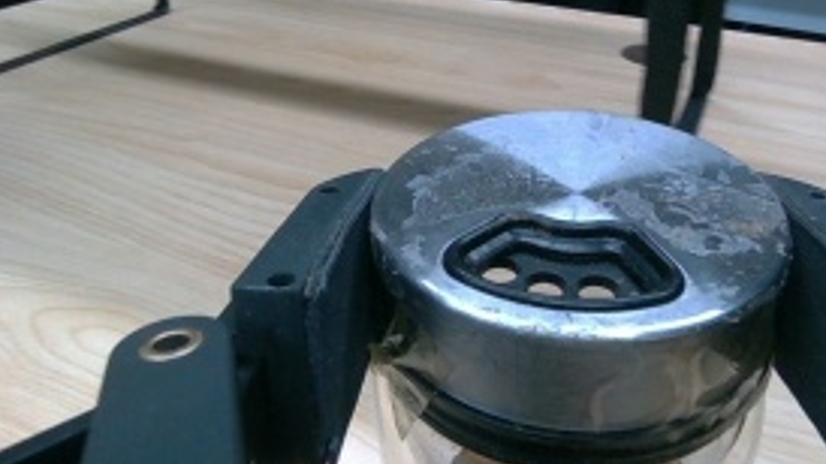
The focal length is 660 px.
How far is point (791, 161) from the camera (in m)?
0.350
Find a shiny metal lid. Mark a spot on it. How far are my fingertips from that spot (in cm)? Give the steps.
Where the fingertips would meet: pixel (560, 210), depth ≈ 11.2 cm
Shiny metal lid: pixel (583, 236), depth ≈ 8.2 cm
Ahead = object depth − fingertip depth = 8.2 − 11.2 = -3.0 cm
Right of the fingertips ≈ 0.1 cm
Down from the fingertips ≈ 0.2 cm
Distance = √(ahead² + right² + down²) = √((-3.0)² + 0.1² + 0.2²) = 3.0 cm
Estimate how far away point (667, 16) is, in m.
0.207
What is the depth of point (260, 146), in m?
0.360
